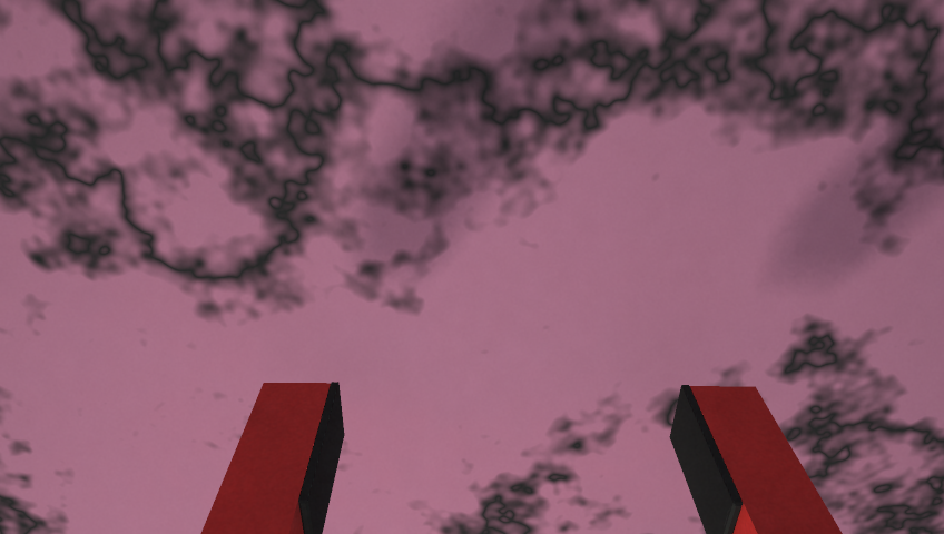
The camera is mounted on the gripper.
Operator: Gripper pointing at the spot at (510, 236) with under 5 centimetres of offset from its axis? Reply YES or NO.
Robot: YES.
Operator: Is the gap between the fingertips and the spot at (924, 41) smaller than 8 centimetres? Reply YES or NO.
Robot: NO.
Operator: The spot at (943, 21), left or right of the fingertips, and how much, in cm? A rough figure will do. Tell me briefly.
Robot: 7 centimetres right, roughly.
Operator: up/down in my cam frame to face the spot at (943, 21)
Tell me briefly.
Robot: Should be up.
